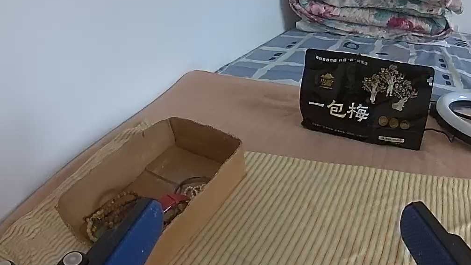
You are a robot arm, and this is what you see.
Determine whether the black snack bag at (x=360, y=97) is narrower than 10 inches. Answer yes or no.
yes
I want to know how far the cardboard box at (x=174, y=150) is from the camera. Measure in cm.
48.5
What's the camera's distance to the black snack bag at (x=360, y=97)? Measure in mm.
491
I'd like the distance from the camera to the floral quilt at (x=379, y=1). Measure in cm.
108.1
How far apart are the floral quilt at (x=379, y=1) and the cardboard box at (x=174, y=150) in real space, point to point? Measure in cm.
100.6
